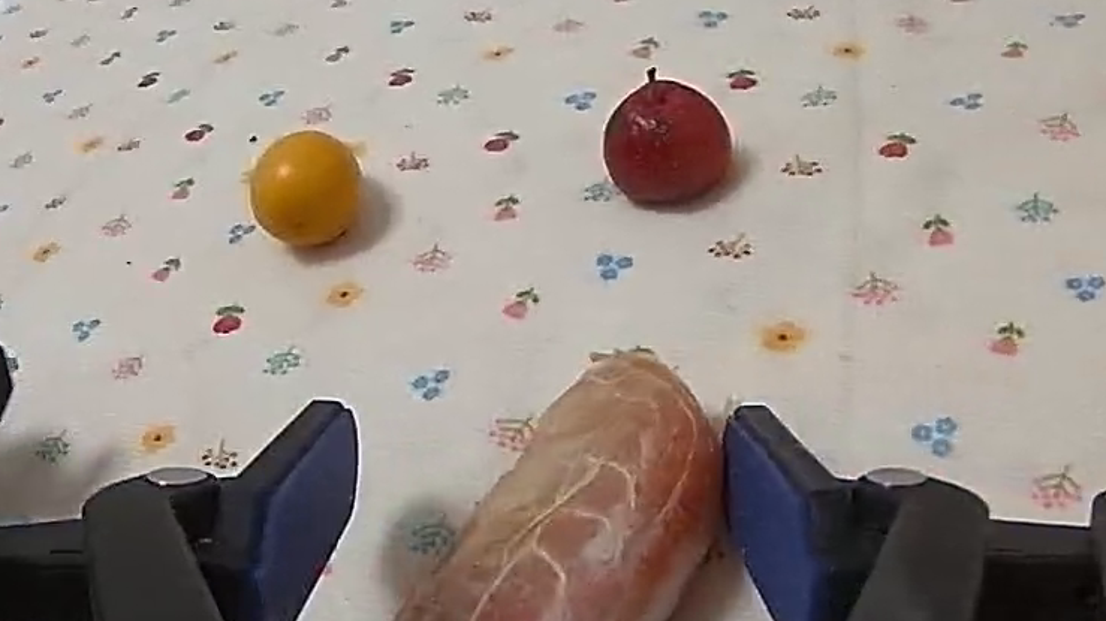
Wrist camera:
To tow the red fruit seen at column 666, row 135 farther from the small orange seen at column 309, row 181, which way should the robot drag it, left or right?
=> right
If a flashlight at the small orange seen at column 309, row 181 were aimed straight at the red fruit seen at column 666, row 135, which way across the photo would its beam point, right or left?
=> right
